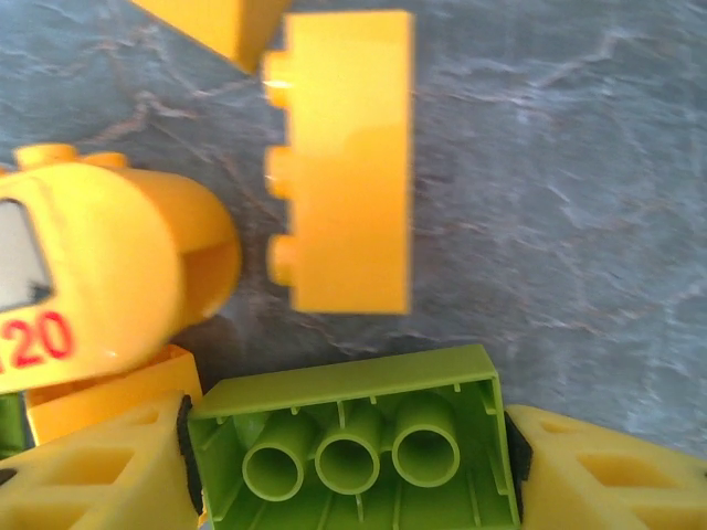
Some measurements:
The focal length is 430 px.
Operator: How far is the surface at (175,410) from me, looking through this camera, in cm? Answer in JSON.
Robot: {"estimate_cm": 8.4}
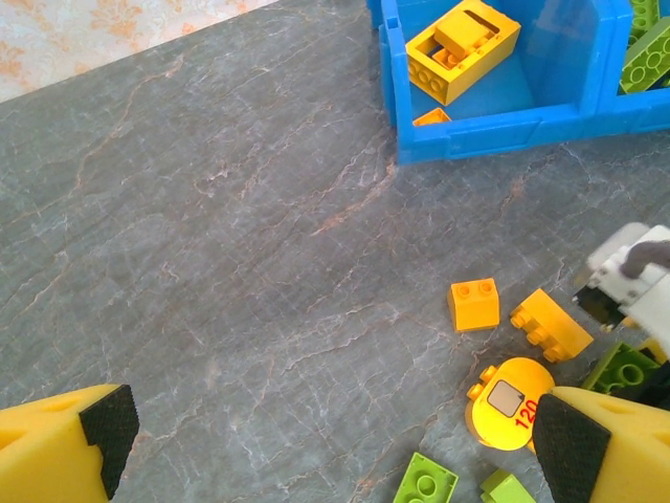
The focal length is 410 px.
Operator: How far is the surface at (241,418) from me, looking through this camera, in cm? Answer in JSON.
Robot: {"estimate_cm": 31.8}
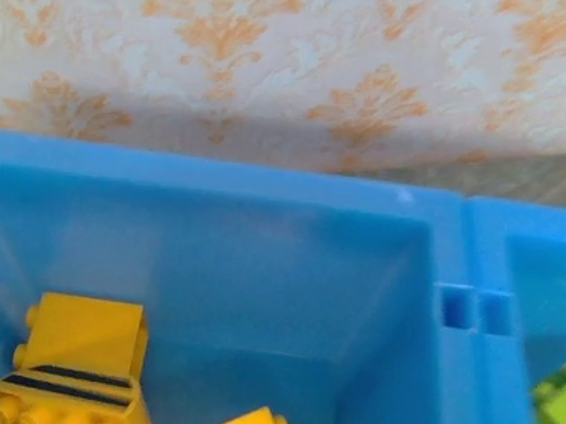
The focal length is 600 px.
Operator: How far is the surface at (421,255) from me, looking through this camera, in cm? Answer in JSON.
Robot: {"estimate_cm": 16.7}
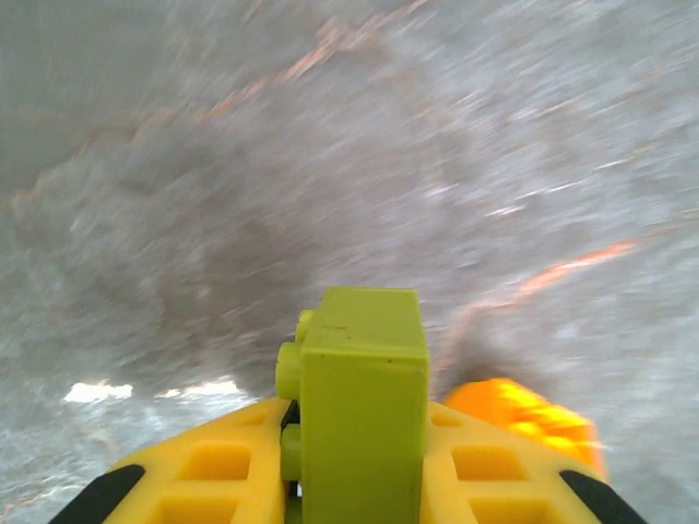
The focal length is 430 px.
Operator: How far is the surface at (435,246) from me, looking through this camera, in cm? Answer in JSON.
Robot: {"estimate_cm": 13.5}
